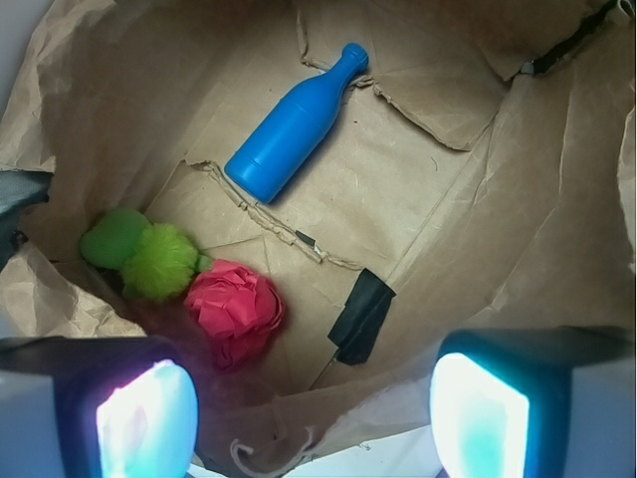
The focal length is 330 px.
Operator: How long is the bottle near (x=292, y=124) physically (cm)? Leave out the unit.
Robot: 11.0
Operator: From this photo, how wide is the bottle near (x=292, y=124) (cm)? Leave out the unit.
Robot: 3.3
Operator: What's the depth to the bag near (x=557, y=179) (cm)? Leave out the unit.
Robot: 13.7
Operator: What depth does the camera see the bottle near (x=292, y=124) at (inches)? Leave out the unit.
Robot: 7.2
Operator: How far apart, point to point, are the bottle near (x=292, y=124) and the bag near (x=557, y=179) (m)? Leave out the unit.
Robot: 0.133
